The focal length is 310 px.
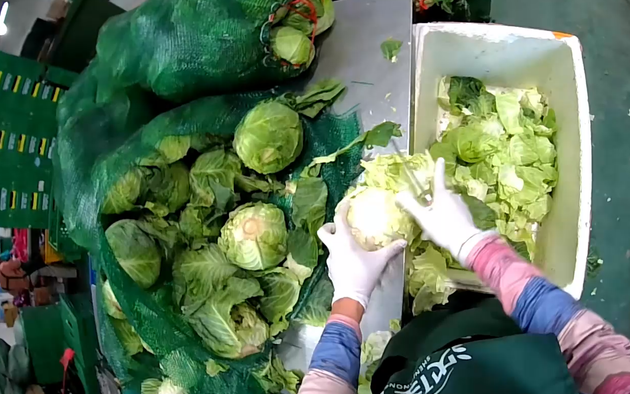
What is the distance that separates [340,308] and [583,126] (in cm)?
63.3

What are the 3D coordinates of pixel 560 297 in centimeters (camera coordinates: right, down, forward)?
(28.0, 11.4, 26.5)

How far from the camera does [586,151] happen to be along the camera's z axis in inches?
18.90

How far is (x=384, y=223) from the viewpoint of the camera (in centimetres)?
46.3

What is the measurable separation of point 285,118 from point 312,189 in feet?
0.493

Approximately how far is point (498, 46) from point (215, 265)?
88.1 centimetres

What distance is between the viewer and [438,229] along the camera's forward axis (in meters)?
0.386

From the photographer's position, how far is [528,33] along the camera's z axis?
57.5 cm

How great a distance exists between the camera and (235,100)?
64.5cm

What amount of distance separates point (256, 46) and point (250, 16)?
7.1 centimetres

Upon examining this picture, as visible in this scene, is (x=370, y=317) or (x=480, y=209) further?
(x=480, y=209)

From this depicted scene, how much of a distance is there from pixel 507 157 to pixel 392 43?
443 millimetres

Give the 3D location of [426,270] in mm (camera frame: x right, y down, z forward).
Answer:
(230, 153, 607)

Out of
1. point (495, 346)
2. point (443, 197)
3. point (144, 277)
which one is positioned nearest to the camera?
point (495, 346)

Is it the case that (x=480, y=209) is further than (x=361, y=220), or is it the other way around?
(x=480, y=209)

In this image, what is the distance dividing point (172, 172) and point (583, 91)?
3.102 ft

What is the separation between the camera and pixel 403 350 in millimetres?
401

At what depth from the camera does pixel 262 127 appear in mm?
593

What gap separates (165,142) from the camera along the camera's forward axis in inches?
22.67

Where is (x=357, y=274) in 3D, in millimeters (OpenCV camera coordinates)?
(59, 110, 431)

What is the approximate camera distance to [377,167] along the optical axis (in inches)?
21.34

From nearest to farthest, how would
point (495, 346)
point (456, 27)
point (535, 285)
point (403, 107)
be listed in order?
point (495, 346) → point (535, 285) → point (403, 107) → point (456, 27)

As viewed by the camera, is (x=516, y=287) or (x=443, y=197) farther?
(x=443, y=197)
